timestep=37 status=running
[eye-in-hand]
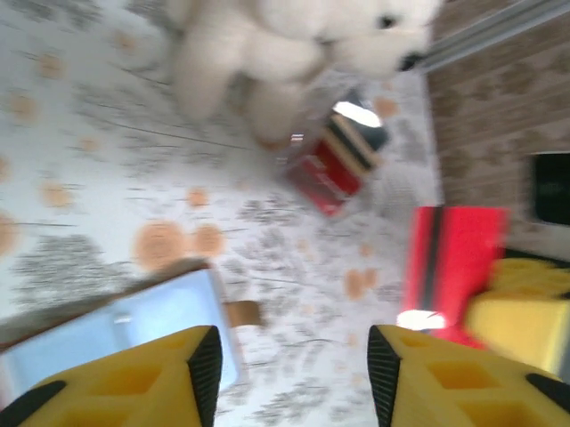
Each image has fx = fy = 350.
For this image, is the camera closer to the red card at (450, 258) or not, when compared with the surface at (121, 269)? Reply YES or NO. YES
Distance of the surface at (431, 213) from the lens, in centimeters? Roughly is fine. It's roughly 14 centimetres from the lens.
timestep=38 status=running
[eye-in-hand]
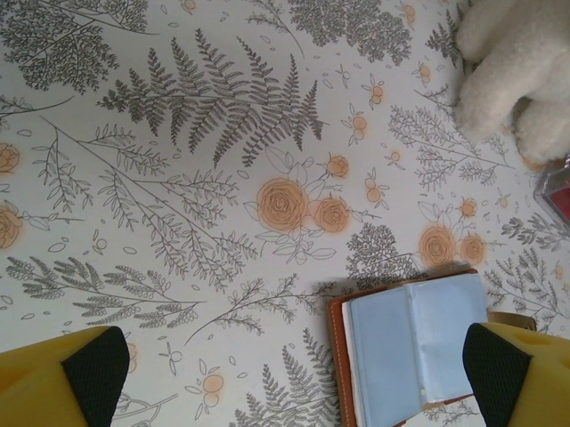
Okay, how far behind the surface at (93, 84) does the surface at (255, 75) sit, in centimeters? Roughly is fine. By about 4 centimetres.
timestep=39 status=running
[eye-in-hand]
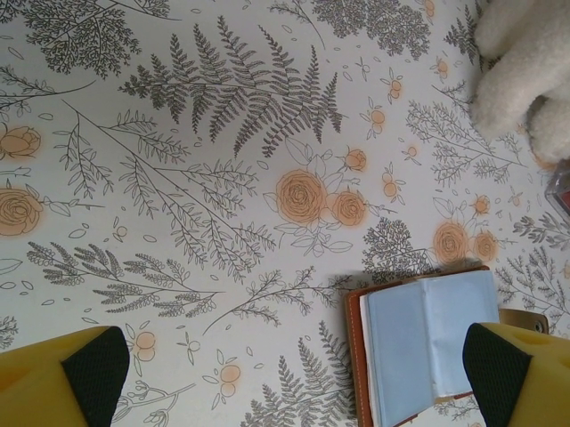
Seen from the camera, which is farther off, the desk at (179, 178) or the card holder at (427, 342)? I think the card holder.
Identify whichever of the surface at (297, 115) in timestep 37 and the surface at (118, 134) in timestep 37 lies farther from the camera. The surface at (297, 115) in timestep 37, it's more distant.
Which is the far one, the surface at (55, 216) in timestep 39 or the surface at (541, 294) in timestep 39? The farther one is the surface at (541, 294) in timestep 39.
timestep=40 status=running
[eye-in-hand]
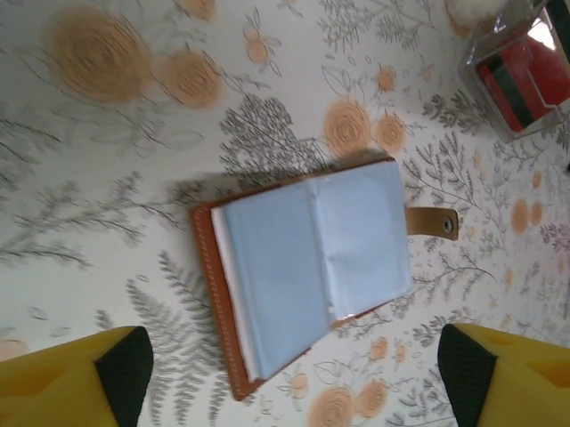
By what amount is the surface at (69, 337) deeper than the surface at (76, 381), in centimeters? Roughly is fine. I'd say 9 centimetres.
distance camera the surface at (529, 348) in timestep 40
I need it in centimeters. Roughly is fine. Looks like 7 centimetres.
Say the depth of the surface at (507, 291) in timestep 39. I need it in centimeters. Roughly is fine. That's 32 centimetres.
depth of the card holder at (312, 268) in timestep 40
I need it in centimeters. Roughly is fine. Its depth is about 21 centimetres.
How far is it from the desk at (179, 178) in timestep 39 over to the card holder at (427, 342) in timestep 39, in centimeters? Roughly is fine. Best guess: 22 centimetres.
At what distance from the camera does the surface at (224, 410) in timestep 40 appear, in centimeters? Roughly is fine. Looks like 19 centimetres.
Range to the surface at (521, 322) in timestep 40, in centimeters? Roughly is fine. I'd say 39 centimetres.
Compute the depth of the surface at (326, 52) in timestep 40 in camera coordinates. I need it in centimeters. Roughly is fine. Roughly 22 centimetres from the viewpoint.
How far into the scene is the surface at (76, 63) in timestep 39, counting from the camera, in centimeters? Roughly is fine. It's 21 centimetres away.
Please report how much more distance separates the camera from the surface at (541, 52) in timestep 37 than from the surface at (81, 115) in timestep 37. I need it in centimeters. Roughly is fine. It's 42 centimetres farther away.
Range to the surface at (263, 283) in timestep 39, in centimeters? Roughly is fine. Estimated at 24 centimetres.
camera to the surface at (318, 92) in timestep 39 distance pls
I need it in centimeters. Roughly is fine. Close to 27 centimetres.
